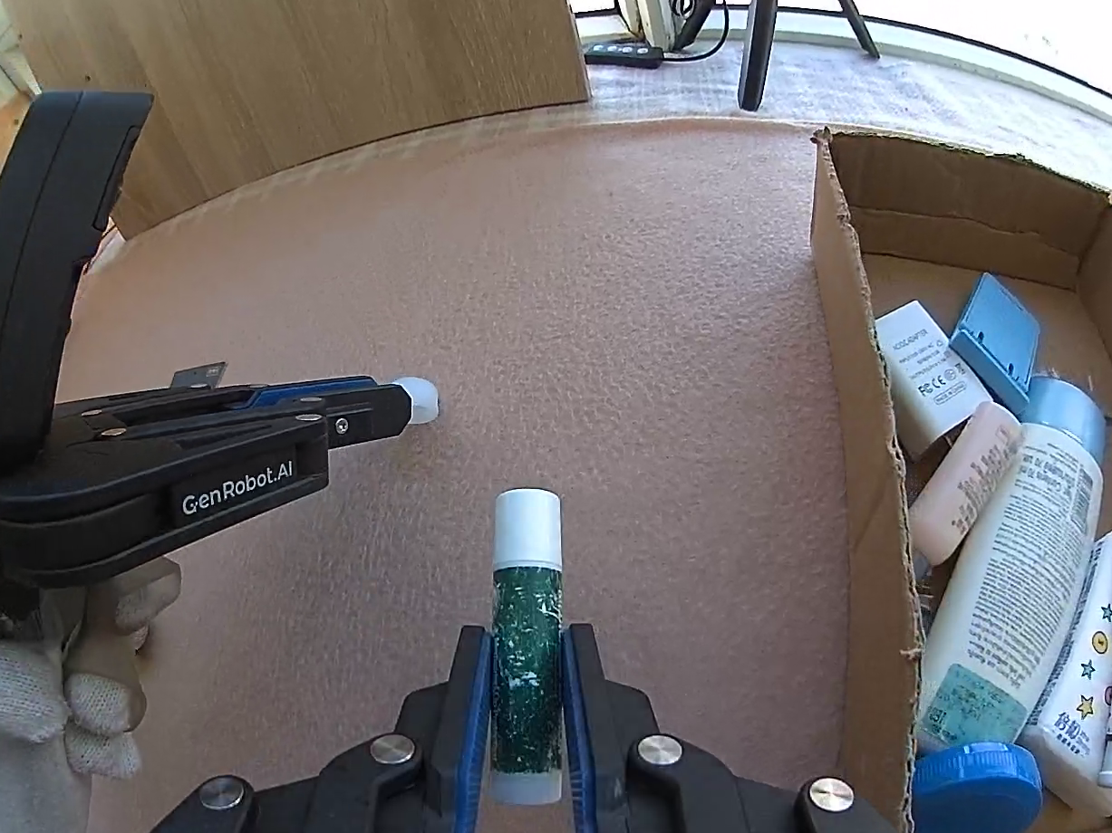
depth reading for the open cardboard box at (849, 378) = 16 cm
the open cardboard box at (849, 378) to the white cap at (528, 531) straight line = 12 cm
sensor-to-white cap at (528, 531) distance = 12 cm
